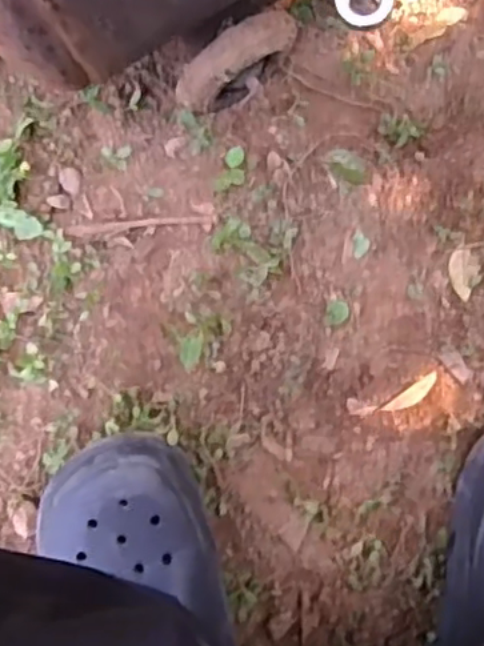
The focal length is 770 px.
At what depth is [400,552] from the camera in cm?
60.6

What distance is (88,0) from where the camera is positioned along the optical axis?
1.102 feet

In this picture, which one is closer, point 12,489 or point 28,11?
point 28,11

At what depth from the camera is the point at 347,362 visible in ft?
1.951

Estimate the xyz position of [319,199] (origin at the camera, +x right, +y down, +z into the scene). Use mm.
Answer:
(60, -95, 576)

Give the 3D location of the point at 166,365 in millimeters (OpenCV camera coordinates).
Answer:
(-54, 30, 595)

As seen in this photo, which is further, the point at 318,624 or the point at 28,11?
the point at 318,624

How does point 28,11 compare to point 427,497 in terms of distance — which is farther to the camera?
point 427,497

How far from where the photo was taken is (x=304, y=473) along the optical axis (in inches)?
23.60

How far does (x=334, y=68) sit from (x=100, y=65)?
0.240 m

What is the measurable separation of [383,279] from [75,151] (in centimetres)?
25.0

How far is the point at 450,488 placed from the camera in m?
0.603

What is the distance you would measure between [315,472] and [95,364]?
0.607 ft

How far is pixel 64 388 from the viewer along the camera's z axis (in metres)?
0.594

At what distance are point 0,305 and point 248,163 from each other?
0.208 meters

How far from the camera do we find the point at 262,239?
57.5 centimetres

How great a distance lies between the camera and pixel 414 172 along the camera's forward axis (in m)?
0.578

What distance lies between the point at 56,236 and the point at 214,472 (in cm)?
21.0

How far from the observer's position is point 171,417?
583 millimetres

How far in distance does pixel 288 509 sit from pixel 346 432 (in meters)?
0.072

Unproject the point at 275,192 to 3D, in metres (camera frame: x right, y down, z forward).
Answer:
(0.026, -0.099, 0.571)
